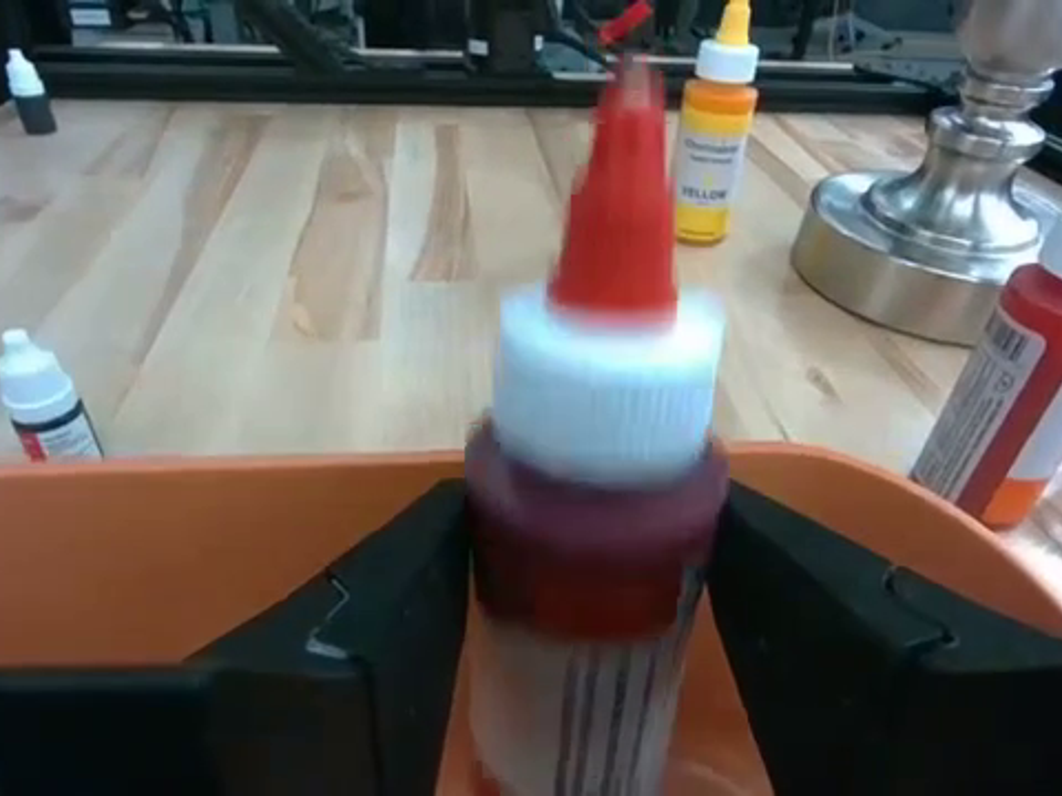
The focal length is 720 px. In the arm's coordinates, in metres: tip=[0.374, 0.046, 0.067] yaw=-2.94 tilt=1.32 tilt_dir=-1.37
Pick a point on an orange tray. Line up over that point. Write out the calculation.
Orange tray: pixel (116, 564)
Spot straight below the gripper: (601, 517)
Gap right in the picture ≈ -0.076 m
Gap up in the picture ≈ -0.002 m
Picture right, in the arm's axes = (cos(yaw), sin(yaw)) = (cos(-2.94), sin(-2.94)) = (-0.980, -0.200)
Picture up, in the arm's axes = (-sin(yaw), cos(yaw)) = (0.200, -0.980)
Move = gap right × picture right + gap up × picture up = -0.076 × (-0.980, -0.200) + (-0.002) × (0.200, -0.980) = (0.074, 0.017) m
Target = tip + move = (0.374, 0.046) + (0.074, 0.017) = (0.448, 0.063) m
Distance to move = √(0.074² + 0.017²) = 0.076 m
Lined up to begin with (within 0.02 m)? 0.076 ≥ 0.02, so no
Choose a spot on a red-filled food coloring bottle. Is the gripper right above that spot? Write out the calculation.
Red-filled food coloring bottle: pixel (598, 478)
Spot straight below the gripper: (601, 517)
Gap right in the picture ≈ -0.002 m
Gap up in the picture ≈ -0.016 m (measured in the arm's xy plane; from this camera angle, the point appears above the landing spot)
Picture right, in the arm's axes = (cos(yaw), sin(yaw)) = (cos(-2.94), sin(-2.94)) = (-0.980, -0.200)
Picture up, in the arm's axes = (-sin(yaw), cos(yaw)) = (0.200, -0.980)
Move = gap right × picture right + gap up × picture up = -0.002 × (-0.980, -0.200) + (-0.016) × (0.200, -0.980) = (-0.001, 0.016) m
Target = tip + move = (0.374, 0.046) + (-0.001, 0.016) = (0.373, 0.062) m
Distance to move = √((-0.001)² + 0.016²) = 0.016 m
Lined up (within 0.02 m)? 0.016 < 0.02, so yes
